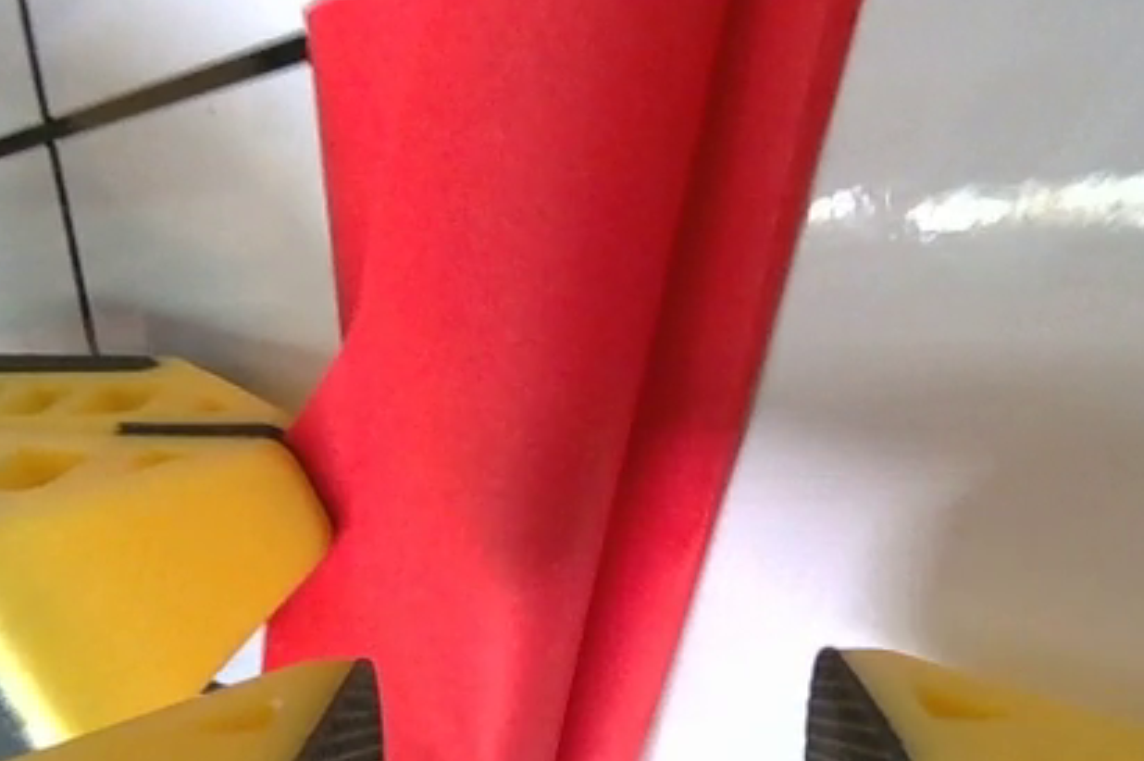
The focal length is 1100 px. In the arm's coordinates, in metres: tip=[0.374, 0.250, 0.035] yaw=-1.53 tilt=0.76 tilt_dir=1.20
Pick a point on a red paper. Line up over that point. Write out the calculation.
Red paper: pixel (576, 120)
Where the gripper would land: (750, 611)
Gap right in the picture ≈ -0.007 m
Gap up in the picture ≈ 0.049 m
Picture right, in the arm's axes = (cos(yaw), sin(yaw)) = (cos(-1.53), sin(-1.53)) = (0.041, -0.999)
Picture up, in the arm's axes = (-sin(yaw), cos(yaw)) = (0.999, 0.041)
Move = gap right · picture right + gap up · picture up = -0.007 · (0.041, -0.999) + 0.049 · (0.999, 0.041) = (0.049, 0.009) m
Target = tip + move = (0.374, 0.250) + (0.049, 0.009) = (0.423, 0.259) m
Distance to move = √(0.049² + 0.009²) = 0.050 m
Lined up already (within 0.02 m)? 0.050 ≥ 0.02, so no
